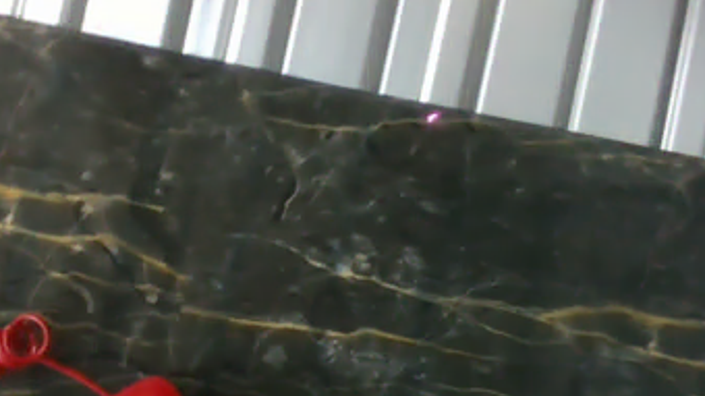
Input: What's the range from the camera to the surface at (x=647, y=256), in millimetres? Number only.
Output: 391
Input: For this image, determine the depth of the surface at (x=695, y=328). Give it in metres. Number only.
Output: 0.391
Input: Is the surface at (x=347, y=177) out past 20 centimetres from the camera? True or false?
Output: True
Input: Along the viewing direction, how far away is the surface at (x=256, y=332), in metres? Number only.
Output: 0.360
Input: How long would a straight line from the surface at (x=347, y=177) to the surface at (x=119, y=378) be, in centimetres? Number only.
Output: 11.9
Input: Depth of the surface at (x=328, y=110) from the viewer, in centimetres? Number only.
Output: 37.3
